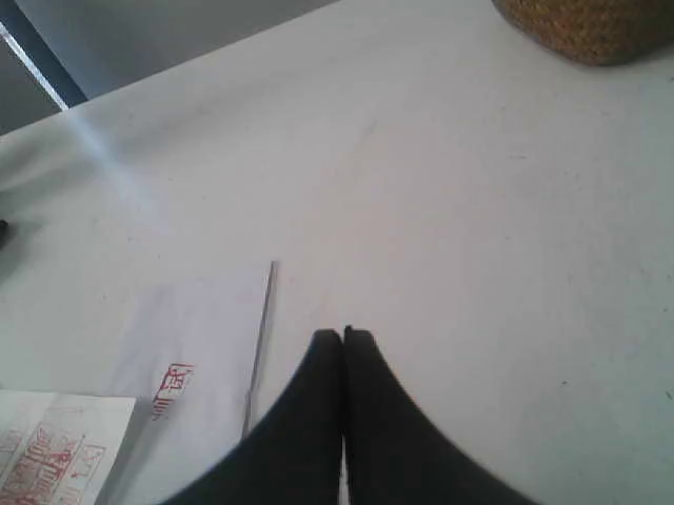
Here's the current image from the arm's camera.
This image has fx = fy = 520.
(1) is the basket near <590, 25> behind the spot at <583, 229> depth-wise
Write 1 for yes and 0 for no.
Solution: 1
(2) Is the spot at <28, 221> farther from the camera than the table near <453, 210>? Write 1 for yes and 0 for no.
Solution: 1
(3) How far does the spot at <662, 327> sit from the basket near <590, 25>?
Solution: ~8.7 inches.
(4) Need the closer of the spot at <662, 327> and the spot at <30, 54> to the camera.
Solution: The spot at <662, 327>.
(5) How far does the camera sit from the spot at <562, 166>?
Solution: ~12.6 inches.
